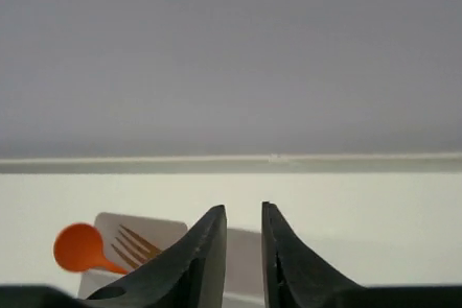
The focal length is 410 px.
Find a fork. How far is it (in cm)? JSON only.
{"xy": [136, 244], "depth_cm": 35.3}
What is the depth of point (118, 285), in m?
0.080
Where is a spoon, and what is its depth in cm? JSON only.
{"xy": [78, 246], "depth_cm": 34.4}
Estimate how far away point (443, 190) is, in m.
0.471
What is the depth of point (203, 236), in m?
0.110
